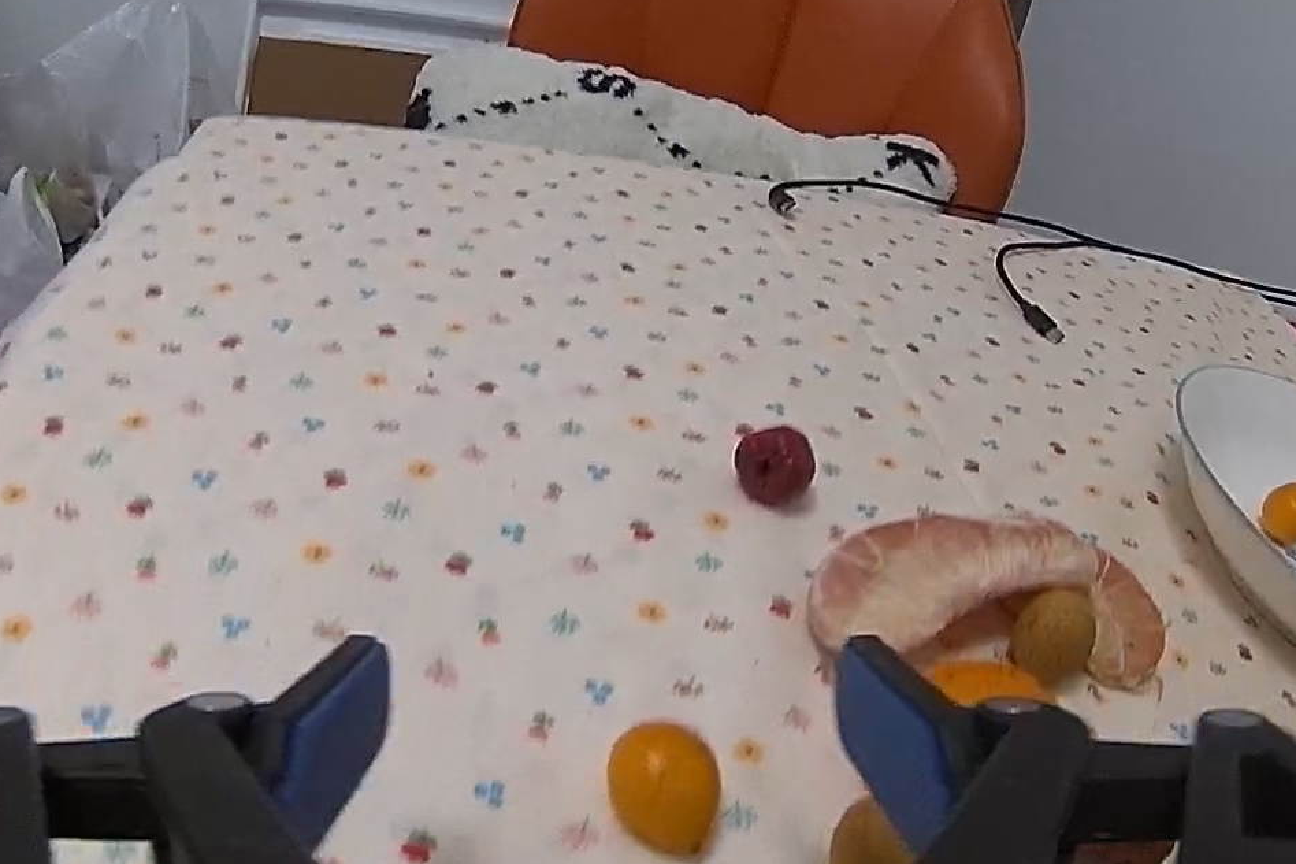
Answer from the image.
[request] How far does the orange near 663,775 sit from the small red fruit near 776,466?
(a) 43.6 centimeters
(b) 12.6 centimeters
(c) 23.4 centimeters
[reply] (b) 12.6 centimeters
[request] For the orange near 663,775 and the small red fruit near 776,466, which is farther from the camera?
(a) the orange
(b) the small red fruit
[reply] (b) the small red fruit
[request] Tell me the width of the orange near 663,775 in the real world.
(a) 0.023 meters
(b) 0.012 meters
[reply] (a) 0.023 meters
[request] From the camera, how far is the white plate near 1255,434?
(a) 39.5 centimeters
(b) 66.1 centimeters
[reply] (a) 39.5 centimeters
